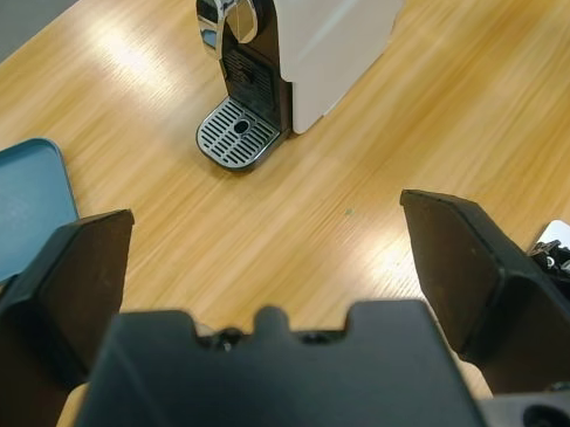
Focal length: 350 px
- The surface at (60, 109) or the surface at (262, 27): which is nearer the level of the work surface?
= surface at (60, 109)
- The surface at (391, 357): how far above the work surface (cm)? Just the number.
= 31.3
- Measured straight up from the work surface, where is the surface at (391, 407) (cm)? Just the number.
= 31.8
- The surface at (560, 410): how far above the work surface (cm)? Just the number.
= 31.2
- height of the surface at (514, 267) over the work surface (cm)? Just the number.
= 29.2
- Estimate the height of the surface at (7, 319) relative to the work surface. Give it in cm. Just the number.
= 29.9
